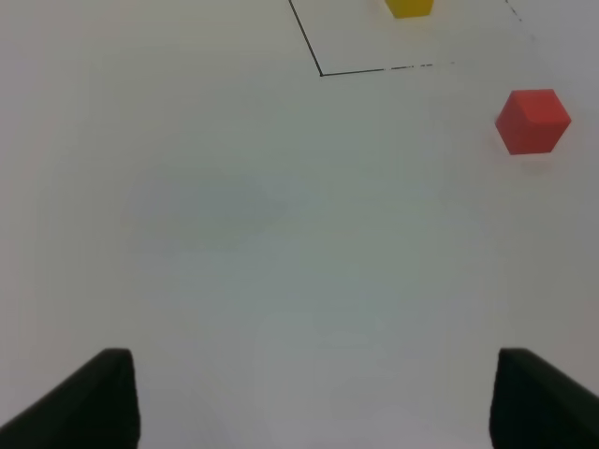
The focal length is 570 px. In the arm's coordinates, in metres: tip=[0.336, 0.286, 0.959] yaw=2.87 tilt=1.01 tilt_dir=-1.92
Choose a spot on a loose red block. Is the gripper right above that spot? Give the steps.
Loose red block: pixel (533, 121)
Going straight down, the gripper lands: below the image
Offset right in the image ≈ 0.201 m
Offset up in the image ≈ 0.277 m
Image right, in the arm's axes = (cos(yaw), sin(yaw)) = (cos(2.87), sin(2.87)) = (-0.963, 0.268)
Image up, in the arm's axes = (-sin(yaw), cos(yaw)) = (-0.268, -0.963)
Move = offset right * image right + offset up * image up = 0.201 * (-0.963, 0.268) + 0.277 * (-0.268, -0.963) = (-0.268, -0.213) m
Goal = tip + move = (0.336, 0.286) + (-0.268, -0.213) = (0.068, 0.073) m
Distance to move = sqrt((-0.268)^2 + (-0.213)^2) = 0.342 m
Lined up (within 0.02 m)? 0.342 >= 0.02, so no
